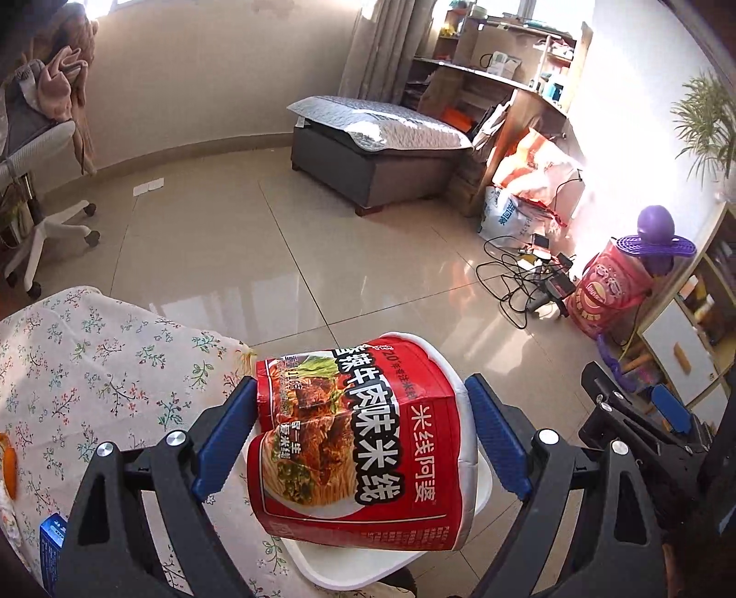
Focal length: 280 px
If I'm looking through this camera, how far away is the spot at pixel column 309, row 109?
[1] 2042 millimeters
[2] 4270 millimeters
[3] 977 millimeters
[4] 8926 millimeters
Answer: [3] 977 millimeters
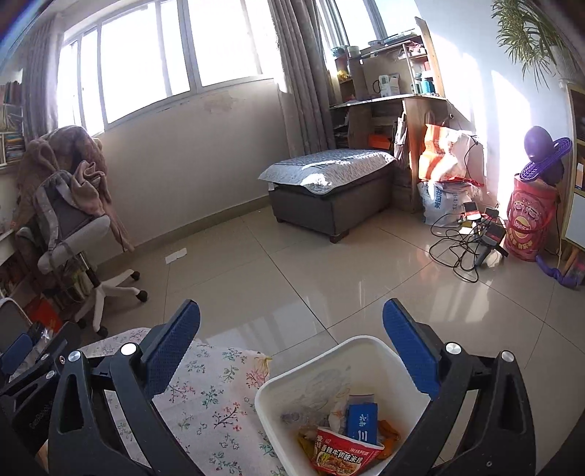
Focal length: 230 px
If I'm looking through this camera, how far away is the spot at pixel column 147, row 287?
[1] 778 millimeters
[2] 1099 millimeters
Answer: [2] 1099 millimeters
